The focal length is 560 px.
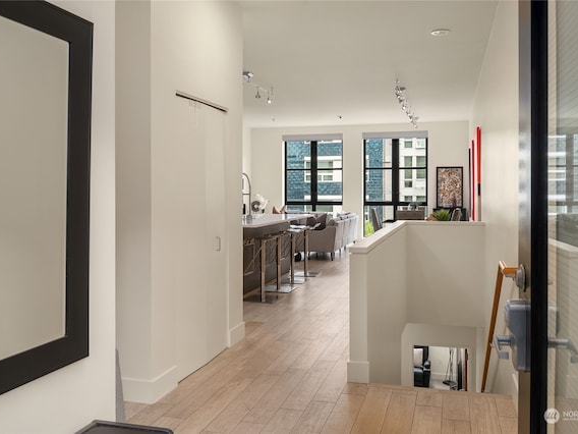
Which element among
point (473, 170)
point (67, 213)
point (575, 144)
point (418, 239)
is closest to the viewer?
point (575, 144)

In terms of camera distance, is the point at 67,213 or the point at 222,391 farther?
the point at 222,391

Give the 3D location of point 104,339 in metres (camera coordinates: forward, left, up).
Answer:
(1.65, 0.54, -0.36)

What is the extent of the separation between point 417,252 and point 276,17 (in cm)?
303

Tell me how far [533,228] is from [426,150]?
12794 mm

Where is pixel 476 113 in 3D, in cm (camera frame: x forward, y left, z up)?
(876, -294, 162)

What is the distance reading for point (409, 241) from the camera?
6.45 m

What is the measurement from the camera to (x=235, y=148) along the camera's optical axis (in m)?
4.72

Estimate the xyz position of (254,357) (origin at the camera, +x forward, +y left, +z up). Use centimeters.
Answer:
(440, 27, -109)

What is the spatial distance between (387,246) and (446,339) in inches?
92.6

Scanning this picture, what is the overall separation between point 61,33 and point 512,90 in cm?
309

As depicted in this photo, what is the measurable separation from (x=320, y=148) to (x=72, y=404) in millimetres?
13198

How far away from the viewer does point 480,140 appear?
7.27m

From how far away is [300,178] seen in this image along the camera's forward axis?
47.9 feet

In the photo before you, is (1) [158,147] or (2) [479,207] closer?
(1) [158,147]

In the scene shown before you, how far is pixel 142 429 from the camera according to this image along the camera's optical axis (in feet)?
5.04

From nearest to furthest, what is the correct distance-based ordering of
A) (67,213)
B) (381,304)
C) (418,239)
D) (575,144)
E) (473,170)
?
(575,144)
(67,213)
(381,304)
(418,239)
(473,170)

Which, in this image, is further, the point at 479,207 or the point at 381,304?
the point at 479,207

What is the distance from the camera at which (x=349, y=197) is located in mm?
13948

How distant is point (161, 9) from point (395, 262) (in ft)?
10.7

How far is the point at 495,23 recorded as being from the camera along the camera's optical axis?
204 inches

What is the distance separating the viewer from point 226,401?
3441 millimetres

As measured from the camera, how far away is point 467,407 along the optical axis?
11.1 ft
